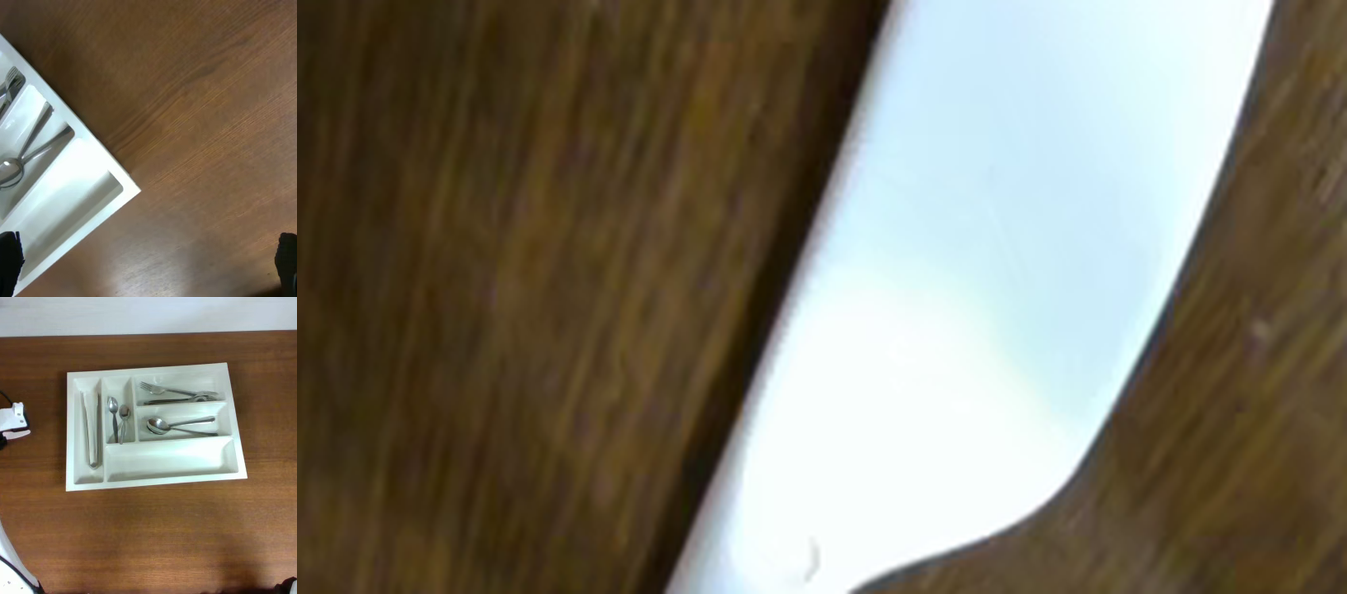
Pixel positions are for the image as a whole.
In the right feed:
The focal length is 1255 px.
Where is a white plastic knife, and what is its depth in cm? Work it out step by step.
Position in the image: (1034, 210)
Endpoints: (828, 183), (1165, 304)
Apparent size = √((1165 - 828)² + (304 - 183)²) = 358 px
Real size ≈ 2.3 cm
Distance from the camera = focal length · real size / apparent size = 1255 · 2.3 / 358 = 8.1 cm
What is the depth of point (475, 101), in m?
0.080
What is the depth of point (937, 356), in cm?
8.5
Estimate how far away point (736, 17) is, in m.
0.076
